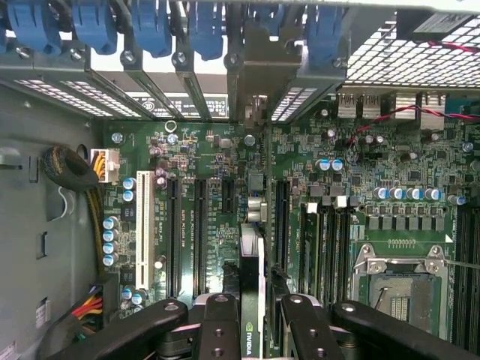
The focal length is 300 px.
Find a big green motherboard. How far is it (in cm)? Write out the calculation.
Pixel: (357, 223)
Edge pixels: (105, 205), (456, 229)
Span in pixels = √((456 − 105)² + (229 − 205)²) = 352 px
Real span ≈ 27.4 cm
Distance = focal length × real span ÷ span in pixels = 300 × 27.4 ÷ 352 = 23.4 cm
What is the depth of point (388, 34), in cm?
12.1
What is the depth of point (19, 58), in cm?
11.3
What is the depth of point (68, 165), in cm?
16.7
